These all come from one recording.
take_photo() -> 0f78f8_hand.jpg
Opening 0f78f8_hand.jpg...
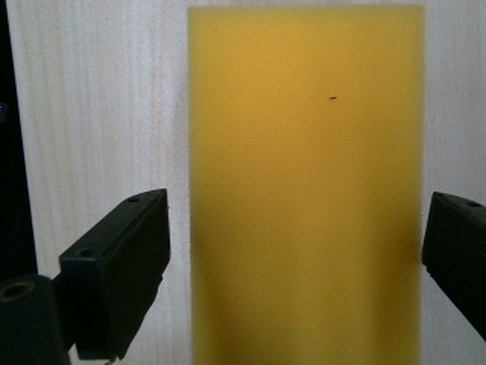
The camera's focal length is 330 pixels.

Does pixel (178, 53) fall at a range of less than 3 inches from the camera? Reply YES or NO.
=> NO
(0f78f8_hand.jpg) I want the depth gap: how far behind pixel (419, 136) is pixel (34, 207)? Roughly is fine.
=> ~1 inch
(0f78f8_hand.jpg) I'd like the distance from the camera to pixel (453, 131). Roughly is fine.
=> ~5 inches
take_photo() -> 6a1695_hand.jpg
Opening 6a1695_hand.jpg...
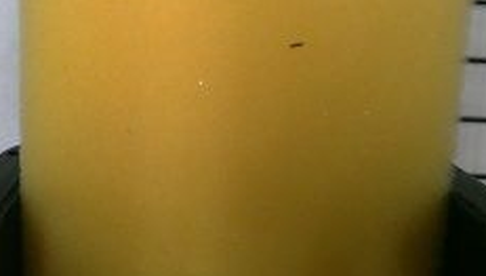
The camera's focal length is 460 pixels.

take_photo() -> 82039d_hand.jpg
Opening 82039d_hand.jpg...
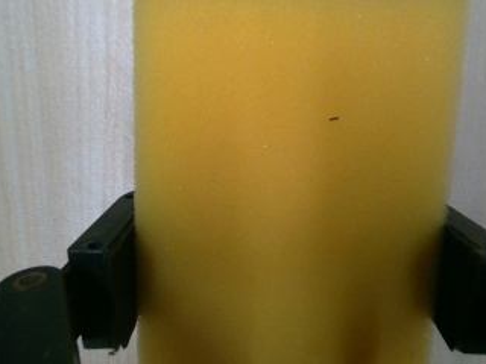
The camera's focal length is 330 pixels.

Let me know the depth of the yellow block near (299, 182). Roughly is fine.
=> ~2 inches
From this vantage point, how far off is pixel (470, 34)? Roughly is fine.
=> ~4 inches
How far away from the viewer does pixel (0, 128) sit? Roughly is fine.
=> ~4 inches
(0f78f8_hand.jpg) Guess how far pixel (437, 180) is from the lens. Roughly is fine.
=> ~5 inches
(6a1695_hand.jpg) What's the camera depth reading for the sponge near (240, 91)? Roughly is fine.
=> ~2 inches
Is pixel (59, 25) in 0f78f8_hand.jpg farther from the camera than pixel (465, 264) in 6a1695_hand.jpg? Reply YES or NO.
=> YES
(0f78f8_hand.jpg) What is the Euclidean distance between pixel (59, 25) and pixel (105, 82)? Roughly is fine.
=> ~1 inch
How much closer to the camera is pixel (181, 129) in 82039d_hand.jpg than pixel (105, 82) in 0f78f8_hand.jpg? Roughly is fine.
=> 3 inches
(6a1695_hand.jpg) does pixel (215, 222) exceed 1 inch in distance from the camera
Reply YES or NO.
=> YES
